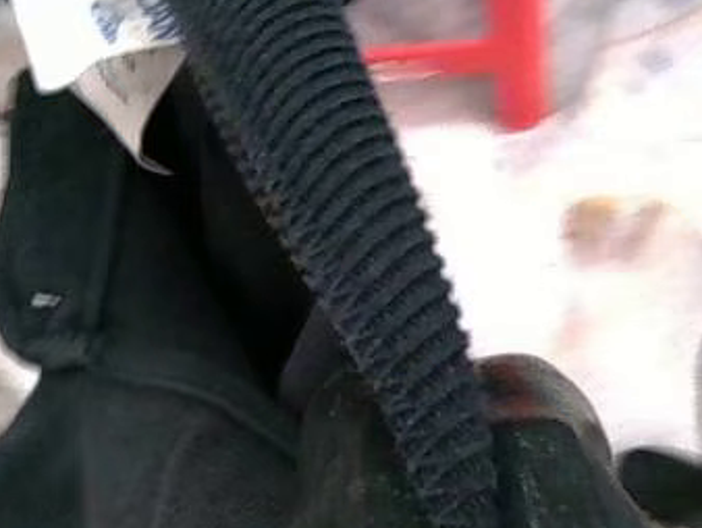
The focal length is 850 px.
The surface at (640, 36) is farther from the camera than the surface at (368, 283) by 0.924m.
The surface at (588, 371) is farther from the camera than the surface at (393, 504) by 0.731m.
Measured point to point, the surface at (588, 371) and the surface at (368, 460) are 0.767m apart.
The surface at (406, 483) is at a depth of 0.063m.
